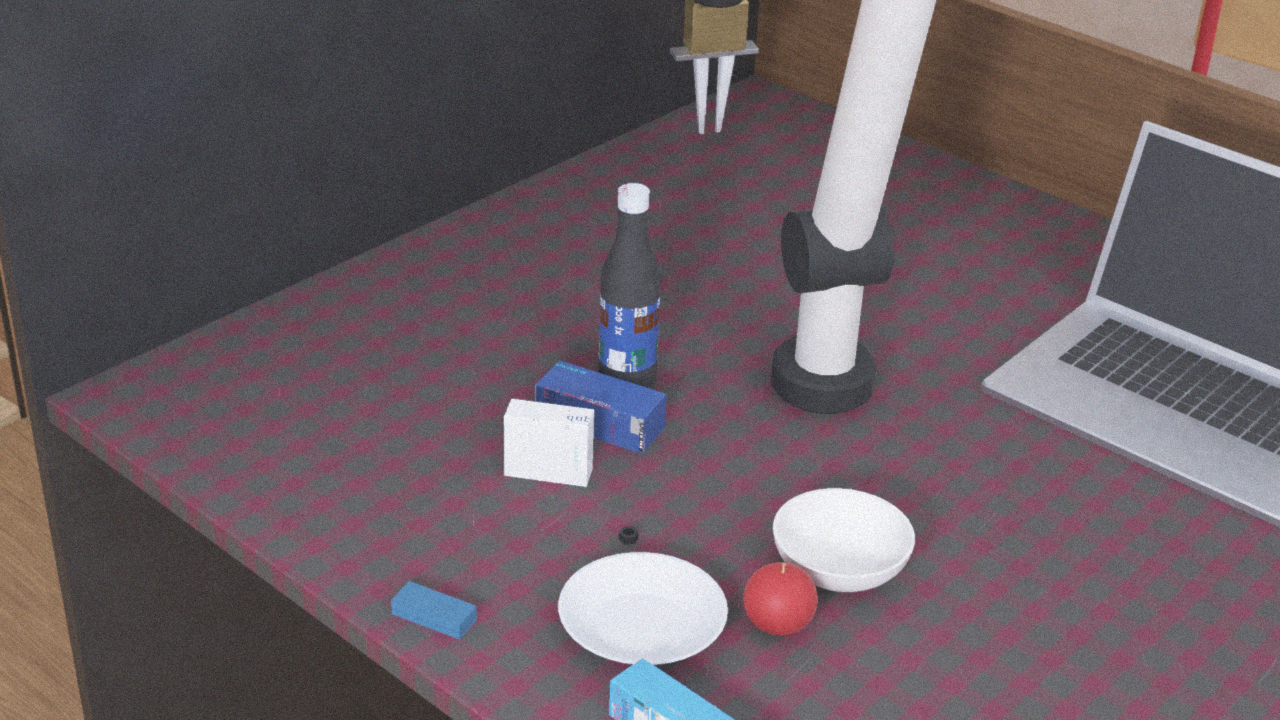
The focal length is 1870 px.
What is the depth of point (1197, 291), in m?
2.00
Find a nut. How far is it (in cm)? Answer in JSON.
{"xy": [628, 535], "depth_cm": 171.7}
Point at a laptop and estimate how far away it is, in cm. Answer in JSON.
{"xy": [1175, 327], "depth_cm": 202.7}
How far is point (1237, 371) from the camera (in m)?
1.97
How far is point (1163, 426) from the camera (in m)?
1.89
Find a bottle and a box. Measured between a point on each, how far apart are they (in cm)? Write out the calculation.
Bottle: at (630, 295), depth ≈ 183.5 cm
Box: at (548, 442), depth ≈ 176.8 cm
Difference in the image plane ≈ 16.1 cm
Depth difference = 183.5 - 176.8 = 6.7 cm
Total distance = √(difference in the image plane² + depth difference²) = √(16.1² + 6.7²) = 17.4 cm
